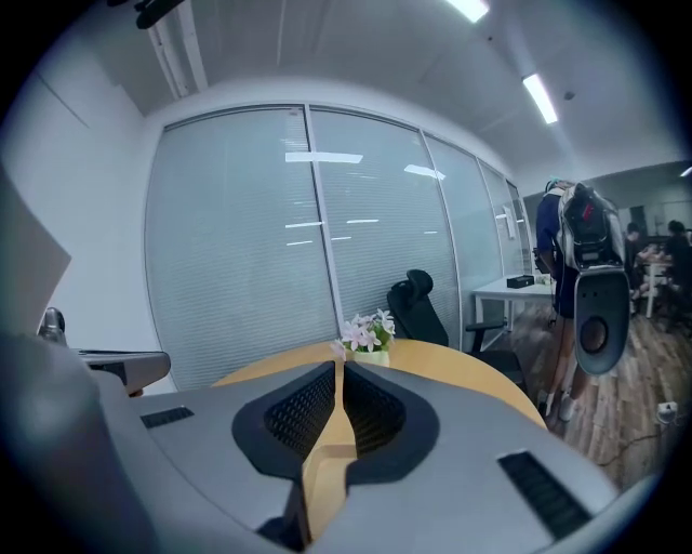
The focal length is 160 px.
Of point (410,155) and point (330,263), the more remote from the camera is point (410,155).
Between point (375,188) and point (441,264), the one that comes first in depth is point (375,188).
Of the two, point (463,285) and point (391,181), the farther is point (463,285).
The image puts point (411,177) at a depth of 108.3cm.
